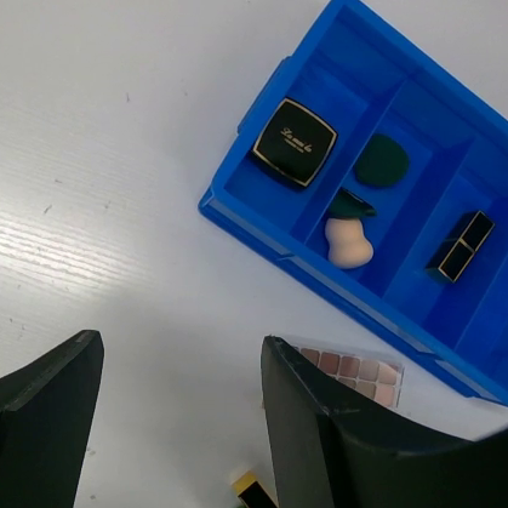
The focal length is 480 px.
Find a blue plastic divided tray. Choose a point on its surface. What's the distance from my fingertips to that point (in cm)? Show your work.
Where the fingertips would meet: pixel (178, 344), depth ≈ 14.9 cm
Blue plastic divided tray: pixel (501, 334), depth ≈ 47.8 cm
Forward = object depth - fingertip depth = 47.8 - 14.9 = 32.9 cm
Right of the fingertips ≈ 31.4 cm
Down from the fingertips ≈ 2.7 cm
Distance = sqrt(forward^2 + right^2 + down^2) = sqrt(32.9^2 + 31.4^2 + 2.7^2) = 45.6 cm
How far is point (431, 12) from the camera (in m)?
0.47
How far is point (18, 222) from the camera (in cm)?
40.2
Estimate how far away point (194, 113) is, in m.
0.43
